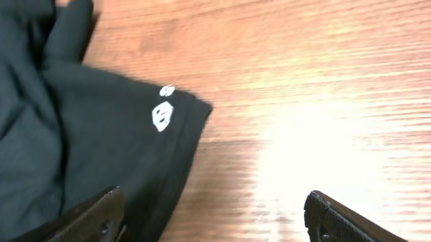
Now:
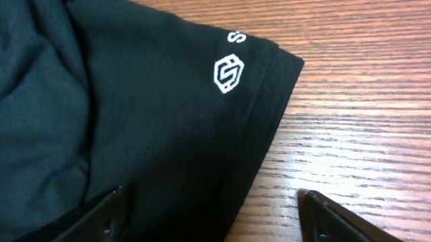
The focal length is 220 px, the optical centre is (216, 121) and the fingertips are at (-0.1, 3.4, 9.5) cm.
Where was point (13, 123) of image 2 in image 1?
[2, 165]
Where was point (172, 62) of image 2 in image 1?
[123, 112]
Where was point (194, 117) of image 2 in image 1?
[140, 150]
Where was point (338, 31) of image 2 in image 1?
[239, 81]
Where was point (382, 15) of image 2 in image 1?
[267, 68]
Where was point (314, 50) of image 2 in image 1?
[224, 95]
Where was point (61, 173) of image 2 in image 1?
[41, 200]
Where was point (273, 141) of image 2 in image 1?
[196, 162]
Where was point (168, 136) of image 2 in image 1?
[120, 166]
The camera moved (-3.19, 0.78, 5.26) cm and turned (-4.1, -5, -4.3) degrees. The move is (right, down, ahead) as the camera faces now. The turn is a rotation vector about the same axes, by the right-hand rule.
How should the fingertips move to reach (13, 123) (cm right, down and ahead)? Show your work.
Match in image 1: (2, 165)
Lens distortion: small
With the camera's turn undone = (2, 165) rotated by (4.1, 5, 4.3) degrees = (36, 132)
Parallax in x = 36 - 13 = 23 px
Pixels from centre = 36 - 216 = -180 px
Depth = (focal length * move right - pixels from centre * move ahead) / parallax = (220 * (-3.19) - (-180) * 5.26) / 23 = (-701.8 - (-946.8)) / 23 = 245 / 23 = 10.7 cm
Right of the camera: about -10.1 cm
Down from the camera: about 0.1 cm
Offset = (right, down, depth) - fingertips = (-10.1, 0.1, 10.7) - (-0.1, 3.4, 9.5) = (-10.0, -3.3, 1.2) cm
Would closing now pinch that exact spot? no
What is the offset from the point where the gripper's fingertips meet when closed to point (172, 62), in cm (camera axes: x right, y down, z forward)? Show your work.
Match in image 1: (123, 112)
Lens distortion: small
With the camera's turn undone = (123, 112) rotated by (4.1, 5, 4.3) degrees = (146, 91)
Parallax in y = 91 - 62 = 29 px
Pixels from centre = 91 - 121 = -30 px
Depth = (focal length * move down - pixels from centre * move ahead) / parallax = (220 * 0.78 - (-30) * 5.26) / 29 = (171.6 - (-157.8)) / 29 = 329.4 / 29 = 11.4 cm
Right of the camera = (x - centre x) * depth / focal length = (172 - 216) * 11.4 / 220 = -2.3 cm
Down from the camera = (y - centre y) * depth / focal length = (62 - 121) * 11.4 / 220 = -3.1 cm
Offset = (right, down, depth) - fingertips = (-2.3, -3.1, 11.4) - (-0.1, 3.4, 9.5) = (-2.2, -6.5, 1.9) cm
Would closing now pinch that exact spot? no
